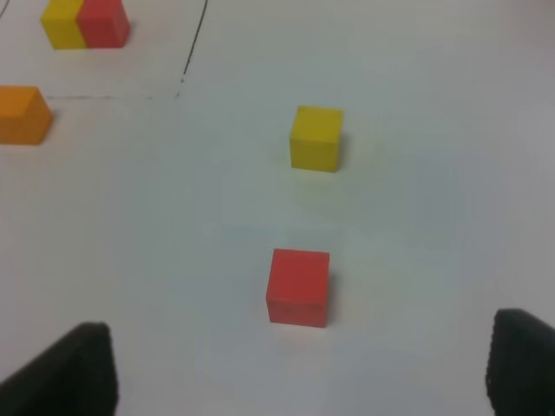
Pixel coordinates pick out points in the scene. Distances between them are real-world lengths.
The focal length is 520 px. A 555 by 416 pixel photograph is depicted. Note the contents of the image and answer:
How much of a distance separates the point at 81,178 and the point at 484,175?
357 mm

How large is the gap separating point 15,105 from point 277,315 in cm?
31.6

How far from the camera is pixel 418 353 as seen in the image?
0.359 meters

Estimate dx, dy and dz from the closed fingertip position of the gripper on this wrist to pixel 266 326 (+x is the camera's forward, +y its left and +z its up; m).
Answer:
(0.258, 0.011, -0.052)

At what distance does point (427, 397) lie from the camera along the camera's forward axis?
0.340 meters

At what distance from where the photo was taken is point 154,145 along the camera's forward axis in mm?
501

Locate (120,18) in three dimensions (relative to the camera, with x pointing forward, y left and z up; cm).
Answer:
(58.4, 17.1, 21.4)

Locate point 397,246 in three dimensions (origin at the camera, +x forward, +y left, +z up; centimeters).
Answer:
(41.4, -9.6, -2.8)

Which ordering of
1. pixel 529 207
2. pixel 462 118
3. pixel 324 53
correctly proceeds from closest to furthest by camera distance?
1. pixel 529 207
2. pixel 462 118
3. pixel 324 53

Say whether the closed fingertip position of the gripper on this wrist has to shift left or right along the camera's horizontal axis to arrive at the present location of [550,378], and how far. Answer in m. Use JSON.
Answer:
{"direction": "right", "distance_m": 0.045}

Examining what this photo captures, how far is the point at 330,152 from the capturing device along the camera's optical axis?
1.462ft

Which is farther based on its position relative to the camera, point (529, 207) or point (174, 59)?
point (174, 59)

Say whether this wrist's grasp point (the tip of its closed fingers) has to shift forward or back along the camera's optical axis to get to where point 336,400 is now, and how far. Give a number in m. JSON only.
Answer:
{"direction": "forward", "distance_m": 0.223}

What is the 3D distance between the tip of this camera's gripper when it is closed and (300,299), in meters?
0.234

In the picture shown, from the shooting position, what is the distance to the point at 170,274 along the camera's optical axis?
0.410 meters

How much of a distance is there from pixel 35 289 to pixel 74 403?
344 mm

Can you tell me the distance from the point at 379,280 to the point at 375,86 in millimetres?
229

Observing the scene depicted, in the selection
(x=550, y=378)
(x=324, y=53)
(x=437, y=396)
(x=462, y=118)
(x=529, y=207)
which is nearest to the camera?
(x=550, y=378)

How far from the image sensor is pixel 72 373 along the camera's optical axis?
0.320 feet

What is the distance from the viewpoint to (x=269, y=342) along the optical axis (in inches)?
14.54

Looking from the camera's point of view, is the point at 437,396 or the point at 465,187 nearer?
the point at 437,396

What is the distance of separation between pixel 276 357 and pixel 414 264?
12.8 centimetres

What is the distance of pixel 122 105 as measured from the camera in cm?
54.0

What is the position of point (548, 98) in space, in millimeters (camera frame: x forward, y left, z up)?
(509, -263, 109)

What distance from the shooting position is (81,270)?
41.7 cm

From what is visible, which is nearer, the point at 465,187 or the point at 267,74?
the point at 465,187

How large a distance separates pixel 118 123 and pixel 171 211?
132 mm
